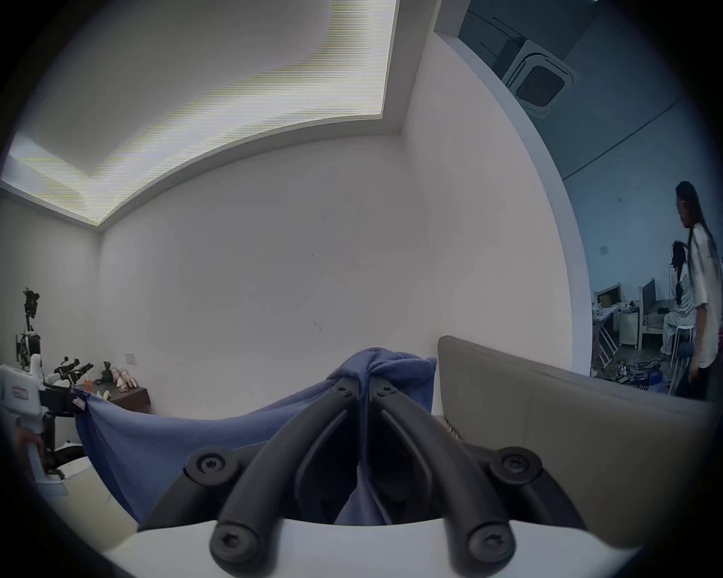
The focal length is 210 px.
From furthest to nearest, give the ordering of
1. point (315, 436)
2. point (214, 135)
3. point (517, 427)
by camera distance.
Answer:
point (214, 135), point (517, 427), point (315, 436)

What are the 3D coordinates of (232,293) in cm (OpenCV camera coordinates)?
(-77.2, 2.5, 114.2)

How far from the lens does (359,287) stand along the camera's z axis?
1.161m

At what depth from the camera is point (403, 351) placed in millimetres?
1140

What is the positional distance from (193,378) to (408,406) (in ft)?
5.393

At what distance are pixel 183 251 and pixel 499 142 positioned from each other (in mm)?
1810

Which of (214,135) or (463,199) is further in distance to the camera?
(214,135)

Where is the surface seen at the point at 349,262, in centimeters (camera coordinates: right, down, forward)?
(-6.4, -14.7, 117.2)

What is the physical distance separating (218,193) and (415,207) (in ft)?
4.426

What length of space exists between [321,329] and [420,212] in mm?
896

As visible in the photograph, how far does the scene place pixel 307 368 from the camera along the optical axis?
3.669 ft

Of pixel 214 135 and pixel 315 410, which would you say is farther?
pixel 214 135

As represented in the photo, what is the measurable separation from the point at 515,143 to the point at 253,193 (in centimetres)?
140.2

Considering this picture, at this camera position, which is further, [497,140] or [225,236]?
[225,236]

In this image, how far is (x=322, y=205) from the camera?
1199 mm

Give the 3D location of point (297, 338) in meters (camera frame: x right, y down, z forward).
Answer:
(-0.353, 0.273, 1.130)

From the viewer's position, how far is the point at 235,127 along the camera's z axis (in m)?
1.041

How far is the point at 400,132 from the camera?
1.248 meters

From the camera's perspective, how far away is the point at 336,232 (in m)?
1.185

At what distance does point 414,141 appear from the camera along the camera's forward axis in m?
1.059

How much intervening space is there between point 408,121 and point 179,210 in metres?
1.762

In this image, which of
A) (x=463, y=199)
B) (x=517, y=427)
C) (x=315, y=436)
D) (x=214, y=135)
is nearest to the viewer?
(x=315, y=436)

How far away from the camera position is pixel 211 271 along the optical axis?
1151mm
